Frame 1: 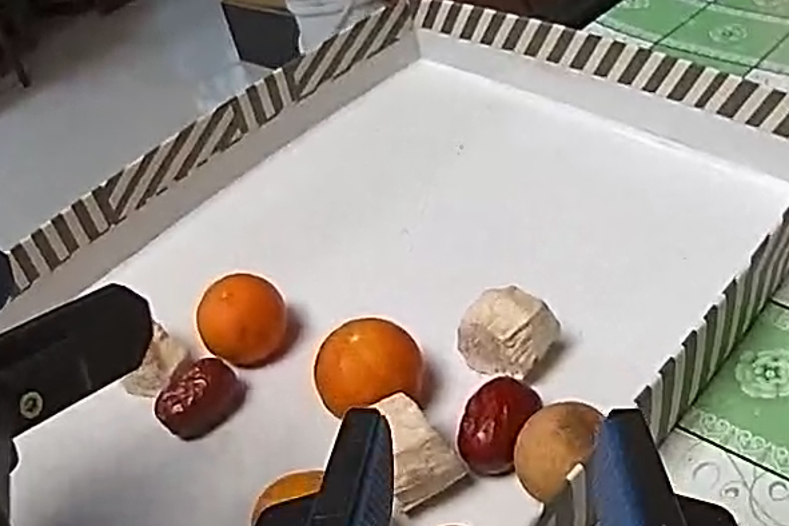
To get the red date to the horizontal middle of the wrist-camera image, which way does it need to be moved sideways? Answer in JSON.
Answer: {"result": "right"}
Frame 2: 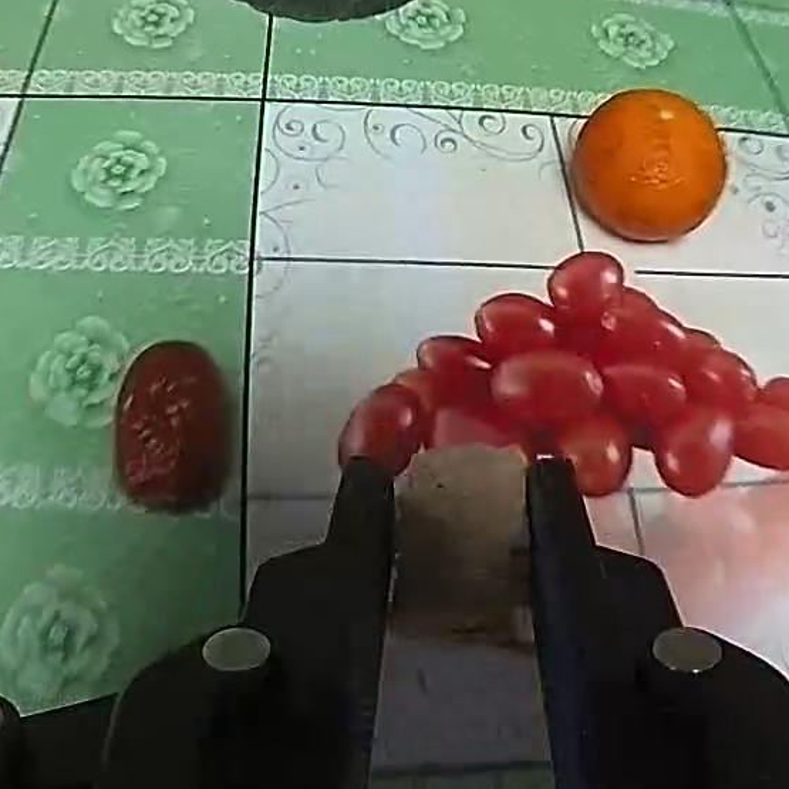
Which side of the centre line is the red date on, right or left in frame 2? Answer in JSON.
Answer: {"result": "left"}
